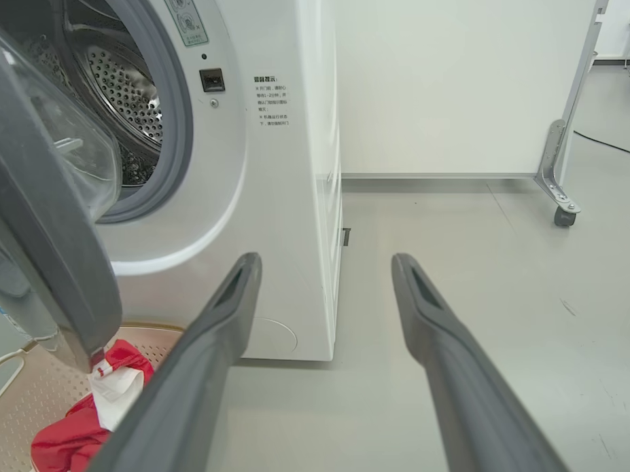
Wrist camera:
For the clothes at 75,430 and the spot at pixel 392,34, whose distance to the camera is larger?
The spot at pixel 392,34.
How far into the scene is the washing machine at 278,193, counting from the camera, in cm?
35.6 cm.
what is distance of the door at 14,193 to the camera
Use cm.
13.2 cm.
